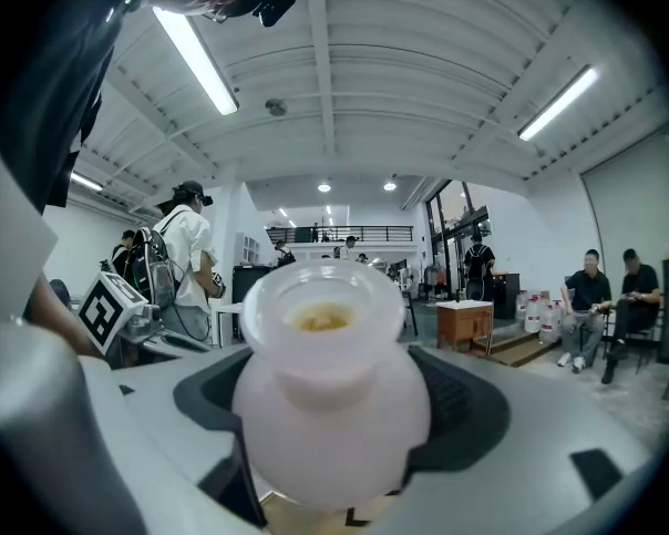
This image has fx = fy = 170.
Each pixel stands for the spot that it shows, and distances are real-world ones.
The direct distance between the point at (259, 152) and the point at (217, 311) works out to 215 cm.
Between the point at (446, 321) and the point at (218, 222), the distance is 322 cm.
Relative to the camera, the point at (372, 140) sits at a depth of 181 cm.
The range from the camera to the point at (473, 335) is 149 cm.
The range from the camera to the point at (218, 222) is 202 cm.
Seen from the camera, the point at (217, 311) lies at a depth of 162 cm.
